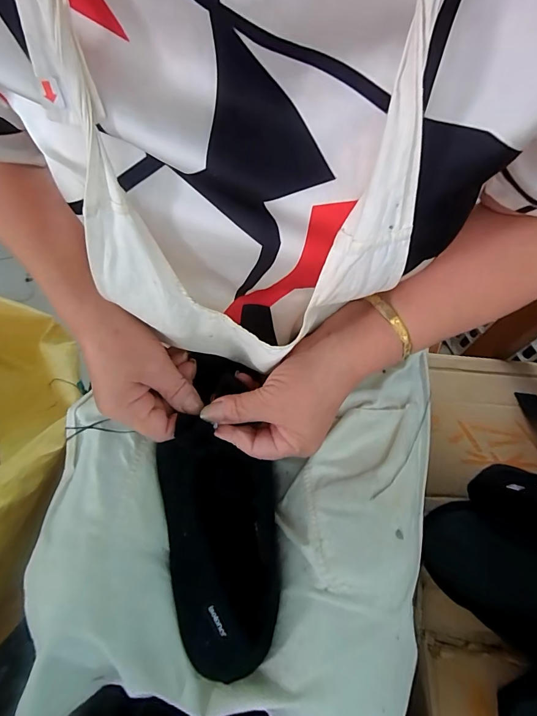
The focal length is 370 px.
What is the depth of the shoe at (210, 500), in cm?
31.4
